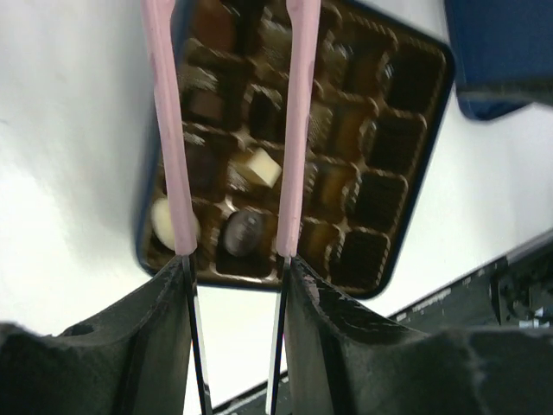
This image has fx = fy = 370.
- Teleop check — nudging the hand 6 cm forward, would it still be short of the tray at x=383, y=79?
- yes
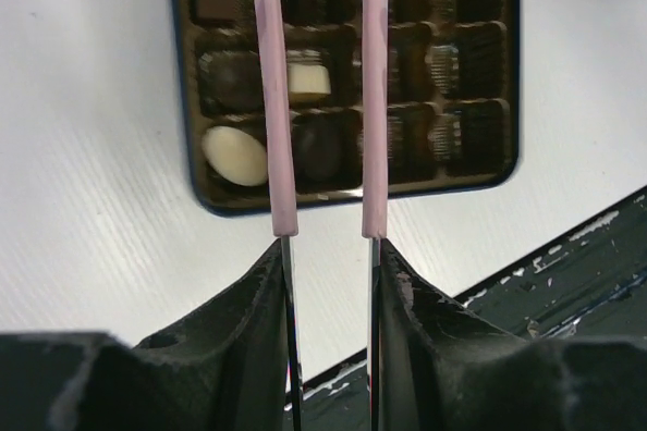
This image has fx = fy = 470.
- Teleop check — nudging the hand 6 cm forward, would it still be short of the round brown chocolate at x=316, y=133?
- yes
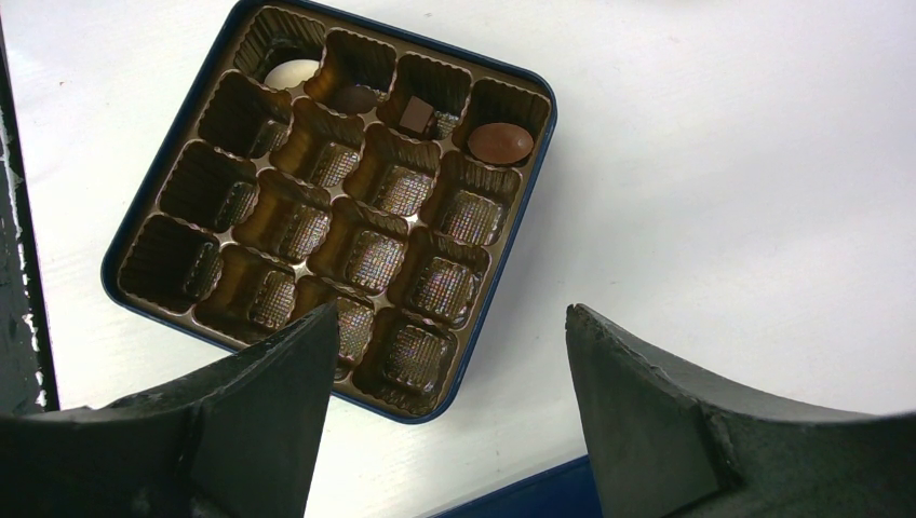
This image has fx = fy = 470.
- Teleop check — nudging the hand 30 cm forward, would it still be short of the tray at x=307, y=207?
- no
